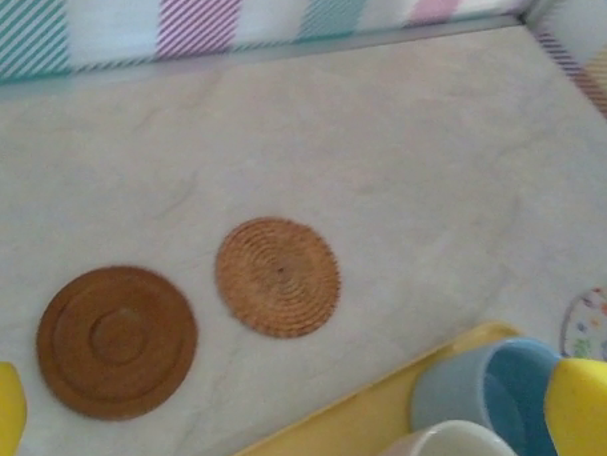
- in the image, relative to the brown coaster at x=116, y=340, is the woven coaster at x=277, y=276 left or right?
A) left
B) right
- B
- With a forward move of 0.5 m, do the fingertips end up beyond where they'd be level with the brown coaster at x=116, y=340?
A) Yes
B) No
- A
